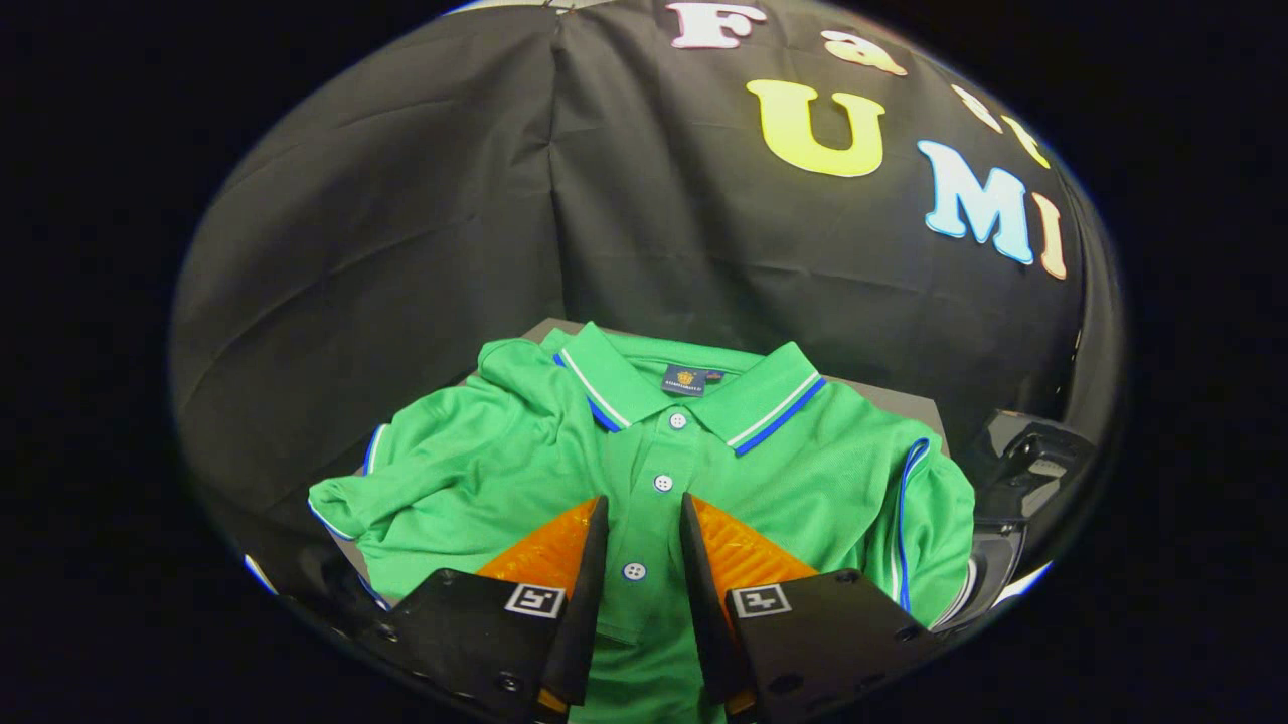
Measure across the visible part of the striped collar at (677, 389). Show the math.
Real span ≈ 14.8 cm
Opposite edges: (577, 379), (806, 402)
Span in pixels = √((806 − 577)² + (402 − 379)²) = 230 px
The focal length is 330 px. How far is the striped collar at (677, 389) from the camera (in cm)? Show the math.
Distance from the camera = focal length × real span / span in pixels = 330 × 14.8 / 230 = 21.2 cm
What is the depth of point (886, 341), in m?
0.656
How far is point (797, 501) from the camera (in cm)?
13.9
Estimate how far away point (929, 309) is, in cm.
56.7
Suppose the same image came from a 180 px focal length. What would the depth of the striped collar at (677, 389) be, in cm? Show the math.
Distance from the camera = focal length × real span / span in pixels = 180 × 14.8 / 230 = 11.6 cm
